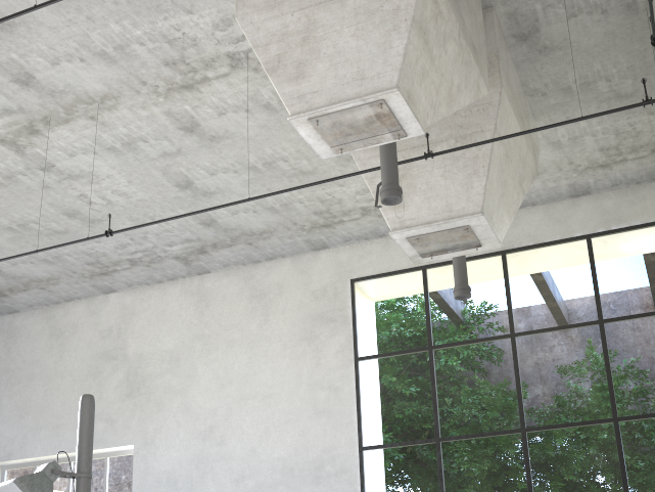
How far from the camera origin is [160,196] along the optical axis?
15.5 metres

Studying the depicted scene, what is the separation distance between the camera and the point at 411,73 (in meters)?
8.12

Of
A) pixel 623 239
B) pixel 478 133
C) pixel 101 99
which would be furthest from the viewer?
pixel 623 239

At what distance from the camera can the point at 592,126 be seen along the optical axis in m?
14.0

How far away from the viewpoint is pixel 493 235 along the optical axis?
10.8 m

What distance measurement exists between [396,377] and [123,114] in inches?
763

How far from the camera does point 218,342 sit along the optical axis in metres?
18.0

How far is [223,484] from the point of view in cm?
1675

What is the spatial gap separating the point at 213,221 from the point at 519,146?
6.63 m

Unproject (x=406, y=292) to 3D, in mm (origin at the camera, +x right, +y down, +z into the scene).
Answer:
(2681, 1588, 30686)

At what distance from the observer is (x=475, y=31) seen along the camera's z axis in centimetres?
1016

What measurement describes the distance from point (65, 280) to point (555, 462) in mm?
15499

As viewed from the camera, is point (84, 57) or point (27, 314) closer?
point (84, 57)

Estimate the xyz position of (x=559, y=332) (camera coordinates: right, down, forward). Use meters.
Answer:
(8.65, 3.26, 33.53)

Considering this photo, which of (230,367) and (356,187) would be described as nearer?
(356,187)

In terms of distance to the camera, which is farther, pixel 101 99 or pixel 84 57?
pixel 101 99

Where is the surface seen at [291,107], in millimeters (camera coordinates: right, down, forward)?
(-326, -1238, 8229)

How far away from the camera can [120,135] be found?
1367 centimetres

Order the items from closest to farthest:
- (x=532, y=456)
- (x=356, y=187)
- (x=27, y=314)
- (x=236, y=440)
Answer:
1. (x=356, y=187)
2. (x=236, y=440)
3. (x=27, y=314)
4. (x=532, y=456)

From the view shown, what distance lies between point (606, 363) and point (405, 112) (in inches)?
331

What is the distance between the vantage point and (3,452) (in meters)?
19.1

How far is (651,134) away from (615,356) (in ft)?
59.2

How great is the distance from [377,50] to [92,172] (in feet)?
25.7
